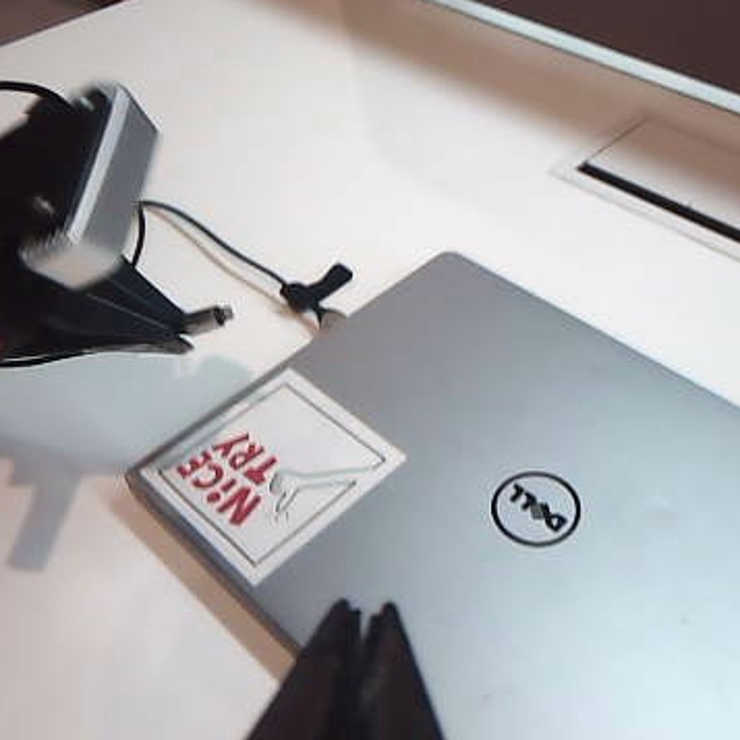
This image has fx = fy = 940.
(1) Would the gripper need to travel left to come in line with the silver laptop, which stays still?
Solution: Nope
(2) is the white sticker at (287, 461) left or right of the silver laptop in this picture?
Solution: Left
(3) Does a forward translation of 70 centimetres leave the gripper's fingertips short of the point level with the white sticker?
Solution: Nope
(4) fingertips past the silver laptop after moving the gripper 10 centimetres forward?
Solution: Nope
